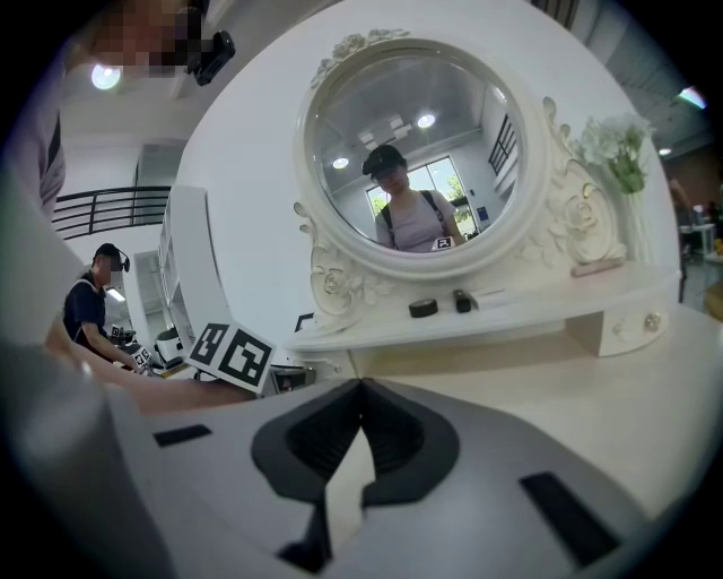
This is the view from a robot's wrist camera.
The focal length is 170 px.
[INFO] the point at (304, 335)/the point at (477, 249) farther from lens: The point at (304, 335)
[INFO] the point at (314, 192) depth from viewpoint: 14 inches
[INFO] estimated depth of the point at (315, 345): 11 inches
